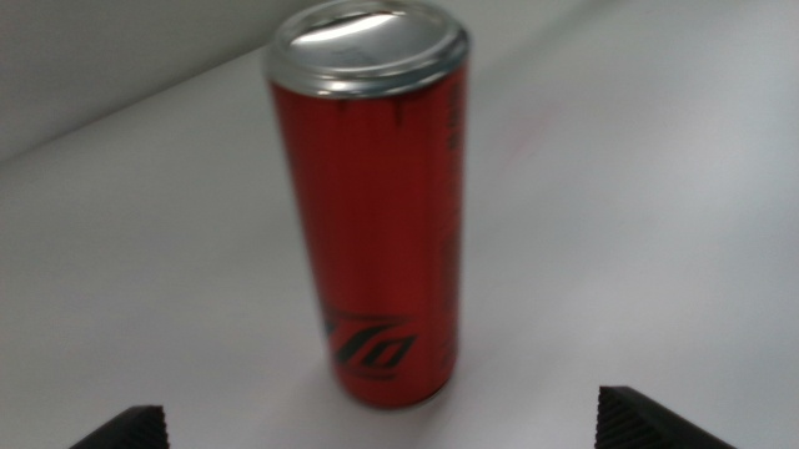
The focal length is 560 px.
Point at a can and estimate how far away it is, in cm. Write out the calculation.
Position in the image: (380, 213)
Edges: (297, 203), (461, 203)
Size in the image = 461 - 297 = 164 px
Actual size: about 4.8 cm
Distance = focal length * actual size / size in the image = 560 * 4.8 / 164 = 16.4 cm
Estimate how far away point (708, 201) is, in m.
0.266
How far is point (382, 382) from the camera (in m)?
0.200
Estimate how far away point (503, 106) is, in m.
0.337
